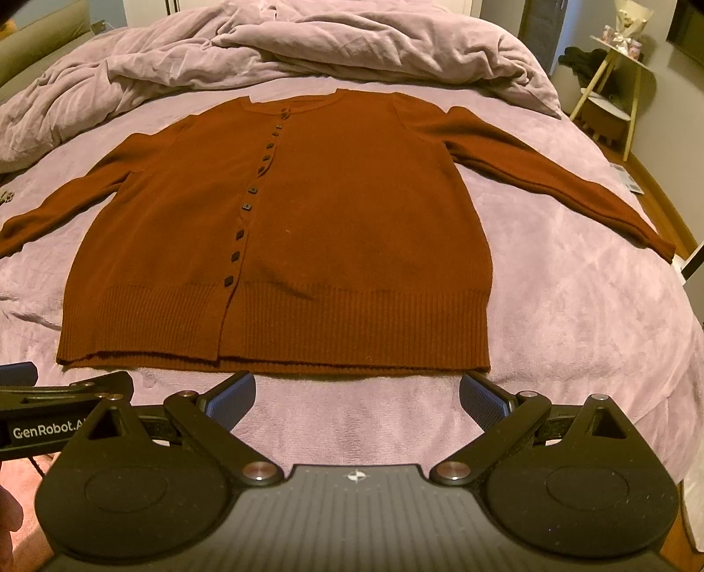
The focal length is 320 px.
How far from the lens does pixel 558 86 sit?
61.05 inches

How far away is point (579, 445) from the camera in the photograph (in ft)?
0.183

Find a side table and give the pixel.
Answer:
(622, 53)

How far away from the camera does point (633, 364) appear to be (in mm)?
240

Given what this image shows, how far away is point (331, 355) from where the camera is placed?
0.254m

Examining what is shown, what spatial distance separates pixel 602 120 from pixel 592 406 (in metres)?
2.323

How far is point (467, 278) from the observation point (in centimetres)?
28.0

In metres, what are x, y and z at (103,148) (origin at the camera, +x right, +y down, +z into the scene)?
(-0.546, -0.321, 0.497)

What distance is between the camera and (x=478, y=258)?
29.0cm

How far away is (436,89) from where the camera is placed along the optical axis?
56.3cm

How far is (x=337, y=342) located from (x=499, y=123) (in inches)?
19.28

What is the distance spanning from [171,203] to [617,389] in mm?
522

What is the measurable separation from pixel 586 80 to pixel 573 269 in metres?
2.150

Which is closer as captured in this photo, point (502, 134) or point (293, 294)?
point (293, 294)

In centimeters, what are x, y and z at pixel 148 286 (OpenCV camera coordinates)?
(-20.4, -1.2, 27.6)

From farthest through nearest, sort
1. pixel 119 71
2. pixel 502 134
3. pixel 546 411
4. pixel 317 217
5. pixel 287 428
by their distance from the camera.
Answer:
pixel 119 71 → pixel 502 134 → pixel 317 217 → pixel 287 428 → pixel 546 411

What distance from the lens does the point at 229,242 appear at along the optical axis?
30.5 centimetres

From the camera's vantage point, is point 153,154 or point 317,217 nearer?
point 317,217
